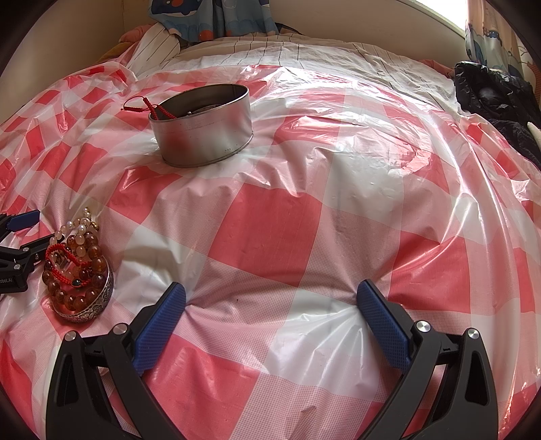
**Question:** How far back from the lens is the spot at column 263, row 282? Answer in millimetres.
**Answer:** Roughly 108 millimetres from the viewpoint.

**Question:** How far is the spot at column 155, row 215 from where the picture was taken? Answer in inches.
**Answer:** Looks like 4.9 inches.

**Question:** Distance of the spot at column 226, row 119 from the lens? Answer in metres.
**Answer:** It's 0.148 metres away.

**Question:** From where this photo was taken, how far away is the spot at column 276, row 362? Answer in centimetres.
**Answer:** Estimated at 8.3 centimetres.

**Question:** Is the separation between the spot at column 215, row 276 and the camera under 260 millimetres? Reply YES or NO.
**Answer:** YES

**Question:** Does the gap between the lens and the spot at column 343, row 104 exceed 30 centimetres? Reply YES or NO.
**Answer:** NO

